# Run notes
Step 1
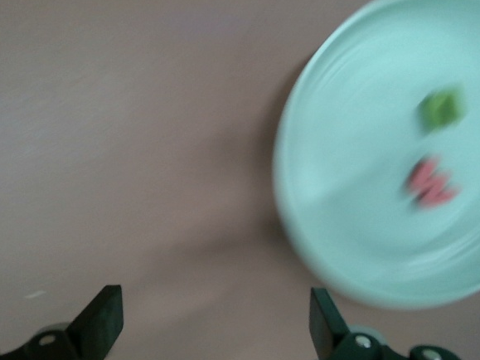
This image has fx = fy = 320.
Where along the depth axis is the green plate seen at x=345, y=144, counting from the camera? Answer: ~0.209 meters
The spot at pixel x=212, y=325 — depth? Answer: ~0.230 meters
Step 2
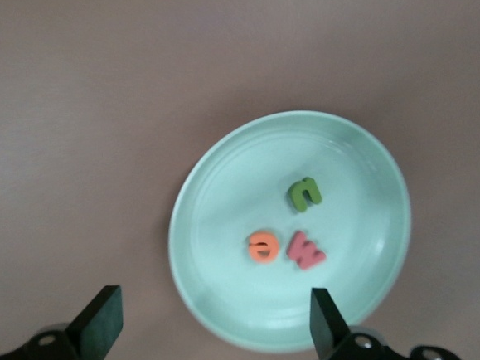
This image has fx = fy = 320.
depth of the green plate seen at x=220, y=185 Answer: ~0.254 meters
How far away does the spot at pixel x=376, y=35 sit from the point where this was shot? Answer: ~0.263 meters
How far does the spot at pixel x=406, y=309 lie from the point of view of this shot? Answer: ~0.318 meters
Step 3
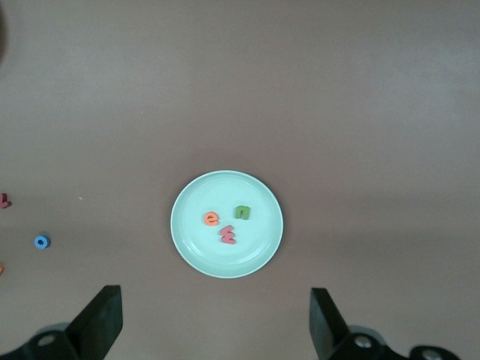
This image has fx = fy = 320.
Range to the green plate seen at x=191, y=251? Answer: ~0.588 meters
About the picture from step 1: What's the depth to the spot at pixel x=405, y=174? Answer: ~0.218 meters
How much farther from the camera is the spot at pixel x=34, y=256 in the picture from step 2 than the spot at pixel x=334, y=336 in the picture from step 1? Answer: 0.132 meters
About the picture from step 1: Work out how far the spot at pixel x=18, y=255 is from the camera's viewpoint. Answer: ~0.210 meters
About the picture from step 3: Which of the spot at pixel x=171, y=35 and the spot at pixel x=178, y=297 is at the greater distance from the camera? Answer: The spot at pixel x=178, y=297
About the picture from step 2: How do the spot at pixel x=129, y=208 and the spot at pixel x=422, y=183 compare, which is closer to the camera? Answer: The spot at pixel x=129, y=208
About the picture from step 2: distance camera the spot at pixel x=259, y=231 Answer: ~0.270 meters
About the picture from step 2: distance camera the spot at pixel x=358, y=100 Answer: ~0.270 meters
